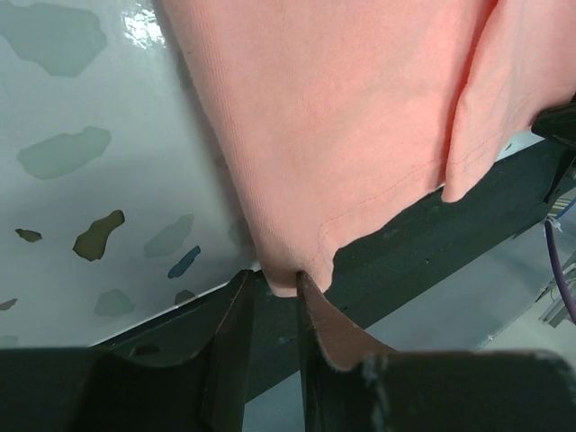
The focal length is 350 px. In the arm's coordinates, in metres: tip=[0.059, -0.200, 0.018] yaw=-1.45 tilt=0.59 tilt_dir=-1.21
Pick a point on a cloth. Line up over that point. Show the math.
Cloth: pixel (346, 107)
Where the gripper would land: (274, 276)
Offset right in the picture: about 0.035 m
Offset up in the picture: about 0.064 m
Picture right, in the arm's axes = (cos(yaw), sin(yaw)) = (cos(-1.45), sin(-1.45)) = (0.121, -0.993)
Picture up, in the arm's axes = (-sin(yaw), cos(yaw)) = (0.993, 0.121)
Move = offset right * picture right + offset up * picture up = 0.035 * (0.121, -0.993) + 0.064 * (0.993, 0.121) = (0.068, -0.027) m
New position = tip + move = (0.059, -0.200) + (0.068, -0.027) = (0.127, -0.227) m
Length of the move = sqrt(0.068^2 + (-0.027)^2) = 0.073 m
Lined up before the move (within 0.02 m)? 0.073 >= 0.02, so no
